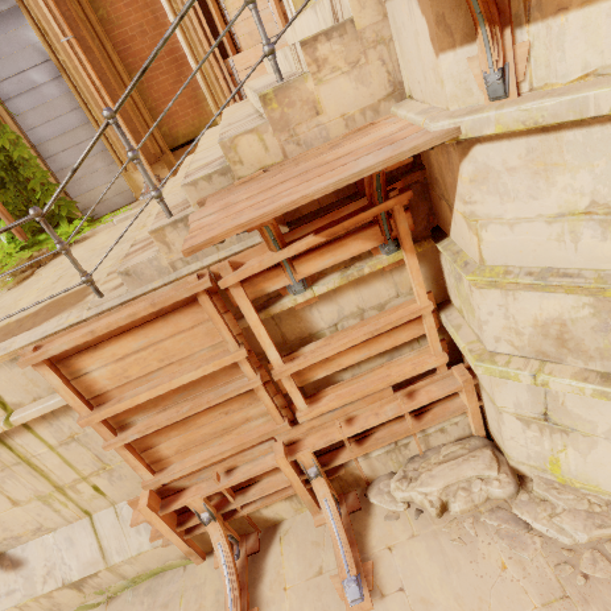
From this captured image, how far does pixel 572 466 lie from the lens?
4181 millimetres

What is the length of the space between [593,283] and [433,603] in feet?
11.5

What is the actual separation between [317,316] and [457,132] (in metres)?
2.43

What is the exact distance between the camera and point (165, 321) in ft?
13.9

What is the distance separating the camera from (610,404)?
3.44 m

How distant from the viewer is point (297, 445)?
5.06 m

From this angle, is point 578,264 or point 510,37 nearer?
point 510,37

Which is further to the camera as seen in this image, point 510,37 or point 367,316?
point 367,316

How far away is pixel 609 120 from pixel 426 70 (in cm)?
126

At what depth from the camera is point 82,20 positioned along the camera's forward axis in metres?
7.68

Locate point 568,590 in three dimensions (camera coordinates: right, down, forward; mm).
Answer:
(2481, 2690, 3818)

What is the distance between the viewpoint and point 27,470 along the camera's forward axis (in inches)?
198

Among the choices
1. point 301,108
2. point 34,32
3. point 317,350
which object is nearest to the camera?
point 301,108

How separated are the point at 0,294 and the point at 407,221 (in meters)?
6.53

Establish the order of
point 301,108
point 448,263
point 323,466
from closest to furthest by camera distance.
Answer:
point 301,108, point 448,263, point 323,466

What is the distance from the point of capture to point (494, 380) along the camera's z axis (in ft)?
13.5

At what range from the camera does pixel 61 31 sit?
7498mm

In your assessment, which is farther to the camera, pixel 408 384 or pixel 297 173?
pixel 408 384

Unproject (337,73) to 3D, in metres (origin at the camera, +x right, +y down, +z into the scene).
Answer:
(0.28, -1.96, 3.63)

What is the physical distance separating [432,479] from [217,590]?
299 cm

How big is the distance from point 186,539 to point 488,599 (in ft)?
11.8

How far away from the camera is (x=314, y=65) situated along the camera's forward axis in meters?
3.58

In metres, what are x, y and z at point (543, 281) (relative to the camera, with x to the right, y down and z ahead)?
(1.77, -0.17, 3.08)
